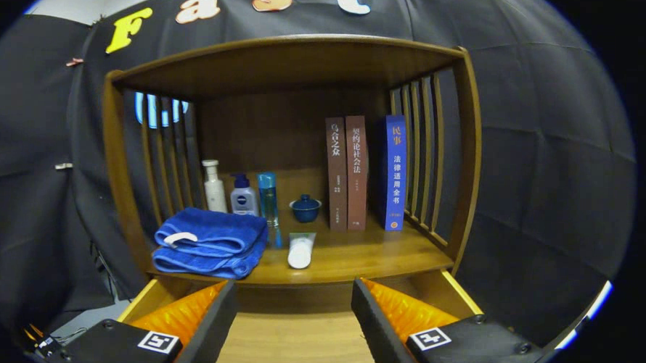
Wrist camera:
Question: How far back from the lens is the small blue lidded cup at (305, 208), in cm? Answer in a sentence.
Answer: The small blue lidded cup at (305, 208) sits 52.7 cm from the camera.

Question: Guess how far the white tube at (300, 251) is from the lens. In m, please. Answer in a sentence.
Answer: The estimated depth of the white tube at (300, 251) from the camera is 0.357 m.

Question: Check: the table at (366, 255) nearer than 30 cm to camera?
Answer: No

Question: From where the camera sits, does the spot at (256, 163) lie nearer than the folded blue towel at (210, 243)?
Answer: No

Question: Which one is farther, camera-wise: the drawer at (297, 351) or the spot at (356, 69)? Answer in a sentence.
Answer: Of the pair the drawer at (297, 351) and the spot at (356, 69), the one farther out is the spot at (356, 69).

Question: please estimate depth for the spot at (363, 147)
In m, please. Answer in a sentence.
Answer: Along the camera's viewing axis, the spot at (363, 147) is 0.460 m out.

